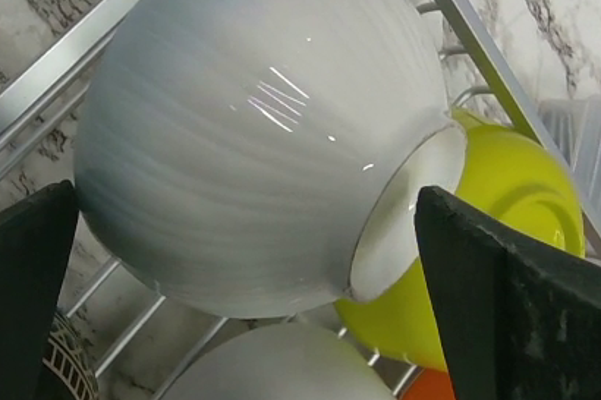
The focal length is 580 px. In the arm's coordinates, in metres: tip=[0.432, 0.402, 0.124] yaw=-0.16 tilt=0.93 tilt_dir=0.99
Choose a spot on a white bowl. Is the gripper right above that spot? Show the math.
White bowl: pixel (267, 126)
Spot straight below the gripper: (244, 199)
Offset right in the image ≈ -0.005 m (measured in the arm's xy plane; from this camera angle, the point appears right of the landing spot)
Offset up in the image ≈ 0.019 m
Image right, in the arm's axes = (cos(yaw), sin(yaw)) = (cos(-0.16), sin(-0.16)) = (0.987, -0.159)
Image up, in the arm's axes = (-sin(yaw), cos(yaw)) = (0.159, 0.987)
Move = offset right * image right + offset up * image up = -0.005 * (0.987, -0.159) + 0.019 * (0.159, 0.987) = (-0.002, 0.020) m
New position = tip + move = (0.432, 0.402) + (-0.002, 0.020) = (0.430, 0.422) m
Length of the move = sqrt((-0.002)^2 + 0.020^2) = 0.02010 m
Lined up (within 0.02 m)? 0.02010 >= 0.02, so no
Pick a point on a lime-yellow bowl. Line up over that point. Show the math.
Lime-yellow bowl: pixel (515, 182)
Spot straight below the gripper: (244, 199)
Offset right in the image ≈ 0.111 m
Offset up in the image ≈ -0.006 m (measured in the arm's xy plane; from this camera angle, the point appears above the landing spot)
Image right, in the arm's axes = (cos(yaw), sin(yaw)) = (cos(-0.16), sin(-0.16)) = (0.987, -0.159)
Image up, in the arm's axes = (-sin(yaw), cos(yaw)) = (0.159, 0.987)
Move = offset right * image right + offset up * image up = 0.111 * (0.987, -0.159) + (-0.006) * (0.159, 0.987) = (0.109, -0.024) m
New position = tip + move = (0.432, 0.402) + (0.109, -0.024) = (0.541, 0.378) m
Length of the move = sqrt(0.109^2 + (-0.024)^2) = 0.112 m
Lined up to begin with (within 0.02 m)? 0.112 >= 0.02, so no
